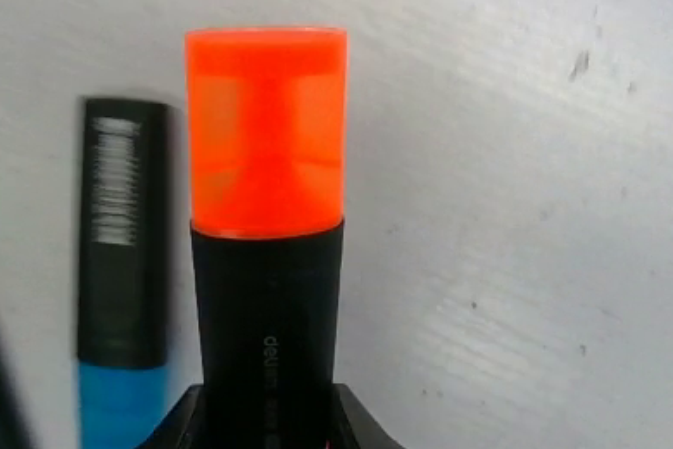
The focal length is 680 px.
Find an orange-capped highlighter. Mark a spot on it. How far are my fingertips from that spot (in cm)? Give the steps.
Where the fingertips would meet: pixel (271, 389), depth ≈ 14.9 cm
Orange-capped highlighter: pixel (266, 88), depth ≈ 10.1 cm
Forward = object depth - fingertip depth = 10.1 - 14.9 = -4.8 cm
Right of the fingertips ≈ 0.0 cm
Down from the fingertips ≈ -5.1 cm
Total distance = √(forward² + right² + down²) = √((-4.8)² + 0.0² + (-5.1)²) = 7.0 cm
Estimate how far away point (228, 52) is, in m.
0.100
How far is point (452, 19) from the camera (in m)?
0.171
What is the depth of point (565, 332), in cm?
19.4
